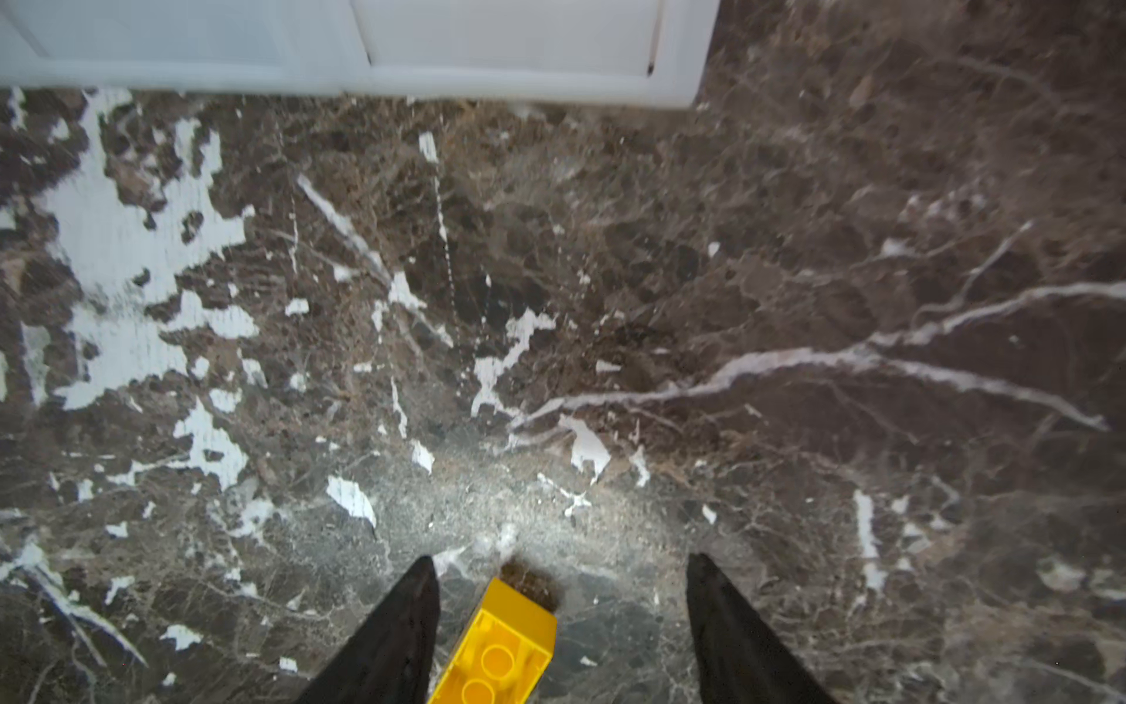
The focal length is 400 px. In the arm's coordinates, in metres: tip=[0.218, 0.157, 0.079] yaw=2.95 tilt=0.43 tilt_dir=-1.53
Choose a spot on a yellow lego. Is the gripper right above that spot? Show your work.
Yellow lego: pixel (506, 646)
Where the gripper would land: (574, 471)
Gap right in the picture ≈ -0.025 m
Gap up in the picture ≈ -0.058 m
Picture right, in the arm's axes = (cos(yaw), sin(yaw)) = (cos(2.95), sin(2.95)) = (-0.982, 0.190)
Picture up, in the arm's axes = (-sin(yaw), cos(yaw)) = (-0.190, -0.982)
Move = gap right × picture right + gap up × picture up = -0.025 × (-0.982, 0.190) + (-0.058) × (-0.190, -0.982) = (0.036, 0.052) m
New position = tip + move = (0.218, 0.157) + (0.036, 0.052) = (0.254, 0.209) m
Distance to move = √(0.036² + 0.052²) = 0.063 m
Lined up (within 0.02 m)? 0.063 ≥ 0.02, so no
